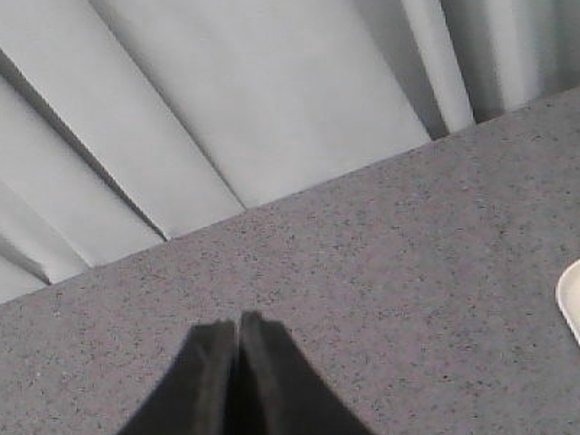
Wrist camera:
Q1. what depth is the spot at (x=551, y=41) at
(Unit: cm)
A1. 68.3 cm

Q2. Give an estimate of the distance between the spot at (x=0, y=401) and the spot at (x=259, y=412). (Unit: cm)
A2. 65.0 cm

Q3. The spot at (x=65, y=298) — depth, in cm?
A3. 72.0 cm

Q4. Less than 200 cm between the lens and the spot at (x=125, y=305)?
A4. yes

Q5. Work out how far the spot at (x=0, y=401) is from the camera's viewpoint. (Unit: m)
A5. 0.664 m

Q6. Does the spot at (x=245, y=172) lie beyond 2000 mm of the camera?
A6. no

